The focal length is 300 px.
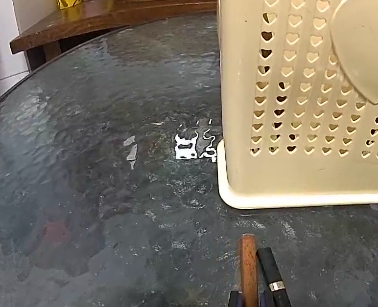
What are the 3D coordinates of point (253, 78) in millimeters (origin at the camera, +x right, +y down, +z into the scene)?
(24, -30, 114)

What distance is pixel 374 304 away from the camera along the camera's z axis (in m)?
0.109

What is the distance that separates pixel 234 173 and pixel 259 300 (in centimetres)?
6.6

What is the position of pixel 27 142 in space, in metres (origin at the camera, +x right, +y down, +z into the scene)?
(-0.147, -0.017, 0.246)

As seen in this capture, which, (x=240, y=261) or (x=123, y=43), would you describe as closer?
(x=240, y=261)

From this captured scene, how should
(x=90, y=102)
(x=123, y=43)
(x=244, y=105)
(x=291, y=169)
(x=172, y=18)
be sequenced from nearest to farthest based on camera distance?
(x=244, y=105) < (x=291, y=169) < (x=90, y=102) < (x=123, y=43) < (x=172, y=18)

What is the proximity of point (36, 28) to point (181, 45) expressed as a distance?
548 millimetres

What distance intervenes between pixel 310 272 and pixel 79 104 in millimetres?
254

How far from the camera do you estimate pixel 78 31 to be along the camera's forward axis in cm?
64.5

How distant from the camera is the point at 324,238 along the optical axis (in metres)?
0.143

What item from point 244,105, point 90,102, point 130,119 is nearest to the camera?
point 244,105

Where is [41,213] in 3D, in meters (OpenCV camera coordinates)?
(-0.099, 0.033, 0.179)

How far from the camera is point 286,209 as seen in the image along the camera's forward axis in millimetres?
161

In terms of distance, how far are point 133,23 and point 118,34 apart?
0.639ft

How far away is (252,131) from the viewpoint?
132 millimetres

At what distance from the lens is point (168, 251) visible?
14.7 cm

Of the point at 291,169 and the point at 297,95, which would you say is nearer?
the point at 297,95

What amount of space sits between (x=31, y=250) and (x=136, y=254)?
0.228 ft

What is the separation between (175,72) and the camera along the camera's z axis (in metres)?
0.316

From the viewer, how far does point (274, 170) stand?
14.8 centimetres

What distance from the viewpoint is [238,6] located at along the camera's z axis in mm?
95

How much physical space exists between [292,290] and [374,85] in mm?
101
